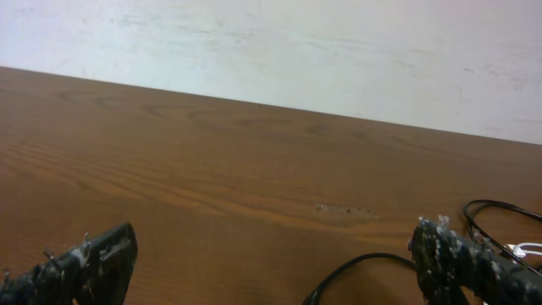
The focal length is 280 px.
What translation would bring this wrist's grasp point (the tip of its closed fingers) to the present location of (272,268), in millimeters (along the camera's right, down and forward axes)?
(4, 81, 178)

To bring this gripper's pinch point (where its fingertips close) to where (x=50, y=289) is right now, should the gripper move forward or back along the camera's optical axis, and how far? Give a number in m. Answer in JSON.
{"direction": "back", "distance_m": 0.038}

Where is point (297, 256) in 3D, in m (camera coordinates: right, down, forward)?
(0.030, 0.110, 0.287)

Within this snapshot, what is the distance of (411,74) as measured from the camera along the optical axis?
21.05 inches

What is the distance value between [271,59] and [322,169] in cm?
26.8

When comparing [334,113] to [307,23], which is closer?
[307,23]

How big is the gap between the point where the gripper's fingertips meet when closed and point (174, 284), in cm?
19.7

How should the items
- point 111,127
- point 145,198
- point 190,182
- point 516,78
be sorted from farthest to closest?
1. point 516,78
2. point 111,127
3. point 190,182
4. point 145,198

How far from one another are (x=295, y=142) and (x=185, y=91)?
30.7 cm

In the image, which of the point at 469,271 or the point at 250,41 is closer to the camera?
the point at 469,271

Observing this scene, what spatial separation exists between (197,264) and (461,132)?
0.586m

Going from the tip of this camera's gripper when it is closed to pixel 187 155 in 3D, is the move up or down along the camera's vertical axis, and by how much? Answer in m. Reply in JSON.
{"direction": "up", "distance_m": 0.029}

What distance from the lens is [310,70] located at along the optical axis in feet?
1.835

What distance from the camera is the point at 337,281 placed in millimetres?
266

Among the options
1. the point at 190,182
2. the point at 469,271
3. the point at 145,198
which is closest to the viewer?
the point at 469,271

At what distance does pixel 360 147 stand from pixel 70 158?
45.7 cm

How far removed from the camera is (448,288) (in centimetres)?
8.3

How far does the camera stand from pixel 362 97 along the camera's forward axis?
1.868 feet

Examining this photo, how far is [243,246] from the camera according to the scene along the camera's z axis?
0.292 meters

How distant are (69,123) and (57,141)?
0.197 feet

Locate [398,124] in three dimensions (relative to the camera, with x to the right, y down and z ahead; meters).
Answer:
(0.276, -0.056, 0.581)

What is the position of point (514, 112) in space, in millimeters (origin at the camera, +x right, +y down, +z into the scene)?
(487, -77, 539)

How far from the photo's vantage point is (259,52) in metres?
0.559

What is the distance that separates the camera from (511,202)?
1.285 feet

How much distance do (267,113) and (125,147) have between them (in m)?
0.275

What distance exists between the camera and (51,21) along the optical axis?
603mm

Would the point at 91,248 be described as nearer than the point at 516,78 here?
Yes
